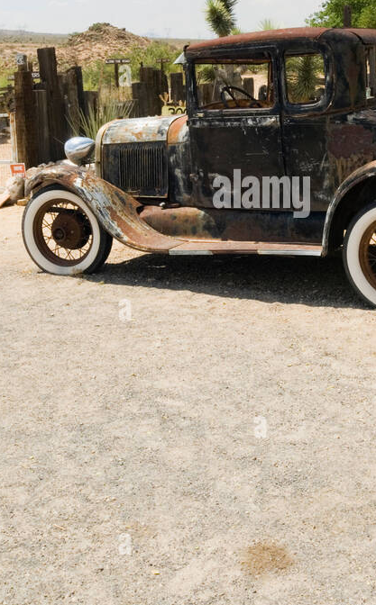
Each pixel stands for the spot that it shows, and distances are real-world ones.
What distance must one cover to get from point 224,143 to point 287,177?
0.57m

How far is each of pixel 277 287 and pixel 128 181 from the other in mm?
1546

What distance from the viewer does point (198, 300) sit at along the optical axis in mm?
6744

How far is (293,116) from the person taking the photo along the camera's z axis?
21.1 ft

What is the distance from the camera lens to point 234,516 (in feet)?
12.0

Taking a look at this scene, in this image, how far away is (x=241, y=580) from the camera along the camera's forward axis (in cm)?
321

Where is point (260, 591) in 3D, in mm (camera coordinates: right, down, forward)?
(249, 985, 3136)

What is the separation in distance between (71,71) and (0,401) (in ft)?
31.4

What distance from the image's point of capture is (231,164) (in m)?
6.78

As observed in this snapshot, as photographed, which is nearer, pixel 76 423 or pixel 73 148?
pixel 76 423

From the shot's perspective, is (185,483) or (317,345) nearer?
(185,483)

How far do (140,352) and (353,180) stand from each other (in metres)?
1.89

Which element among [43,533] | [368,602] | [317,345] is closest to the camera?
[368,602]

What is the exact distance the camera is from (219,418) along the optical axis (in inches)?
180

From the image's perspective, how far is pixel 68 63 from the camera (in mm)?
46468

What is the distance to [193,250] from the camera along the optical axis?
675cm

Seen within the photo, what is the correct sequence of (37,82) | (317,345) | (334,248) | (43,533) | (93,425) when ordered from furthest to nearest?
(37,82) > (334,248) > (317,345) > (93,425) > (43,533)

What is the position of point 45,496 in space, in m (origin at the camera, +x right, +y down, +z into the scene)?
(-0.59, 0.81, 3.91)

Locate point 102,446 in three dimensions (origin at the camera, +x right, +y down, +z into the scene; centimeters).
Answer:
(-40, 67, 433)

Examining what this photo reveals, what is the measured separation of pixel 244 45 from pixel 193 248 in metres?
1.56

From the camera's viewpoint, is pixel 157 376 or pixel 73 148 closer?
pixel 157 376

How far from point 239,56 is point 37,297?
2.42 metres

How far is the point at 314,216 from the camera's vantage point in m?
6.55
